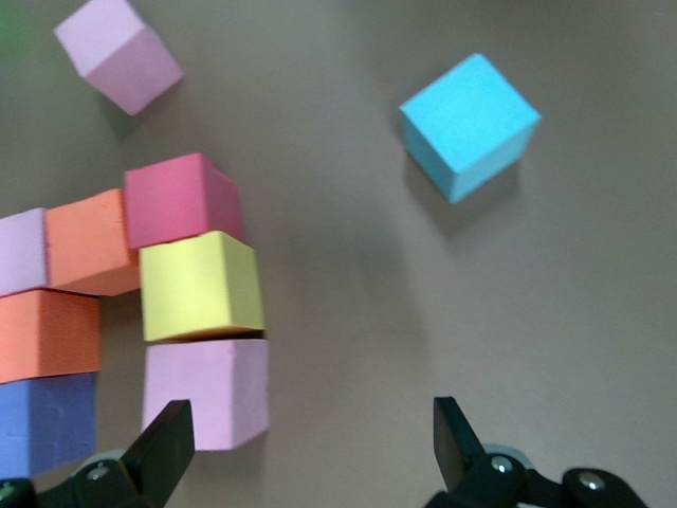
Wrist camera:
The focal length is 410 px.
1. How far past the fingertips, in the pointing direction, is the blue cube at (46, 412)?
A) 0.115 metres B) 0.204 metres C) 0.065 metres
A) 0.115 metres
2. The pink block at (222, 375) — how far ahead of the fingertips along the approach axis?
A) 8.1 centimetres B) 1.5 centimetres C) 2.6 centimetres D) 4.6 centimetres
A) 8.1 centimetres
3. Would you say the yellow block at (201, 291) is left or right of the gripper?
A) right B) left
B) left
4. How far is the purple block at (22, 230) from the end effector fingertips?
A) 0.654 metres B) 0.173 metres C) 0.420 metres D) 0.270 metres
D) 0.270 metres
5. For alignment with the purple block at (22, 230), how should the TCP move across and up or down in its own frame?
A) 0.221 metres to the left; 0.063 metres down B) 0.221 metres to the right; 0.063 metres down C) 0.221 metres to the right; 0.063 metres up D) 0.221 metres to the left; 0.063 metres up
D) 0.221 metres to the left; 0.063 metres up
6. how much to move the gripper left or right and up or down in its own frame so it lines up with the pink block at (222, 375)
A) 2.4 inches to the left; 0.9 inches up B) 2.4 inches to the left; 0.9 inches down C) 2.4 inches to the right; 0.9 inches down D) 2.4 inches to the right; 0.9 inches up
B) 2.4 inches to the left; 0.9 inches down
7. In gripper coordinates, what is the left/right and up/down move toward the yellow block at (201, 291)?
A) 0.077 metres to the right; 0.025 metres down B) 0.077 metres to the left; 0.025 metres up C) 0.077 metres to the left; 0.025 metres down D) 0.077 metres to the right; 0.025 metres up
B) 0.077 metres to the left; 0.025 metres up
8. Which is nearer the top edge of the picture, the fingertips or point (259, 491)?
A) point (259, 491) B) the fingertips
B) the fingertips
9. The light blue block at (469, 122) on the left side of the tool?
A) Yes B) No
B) No
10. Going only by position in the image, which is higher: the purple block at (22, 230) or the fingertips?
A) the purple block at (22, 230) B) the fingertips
A) the purple block at (22, 230)
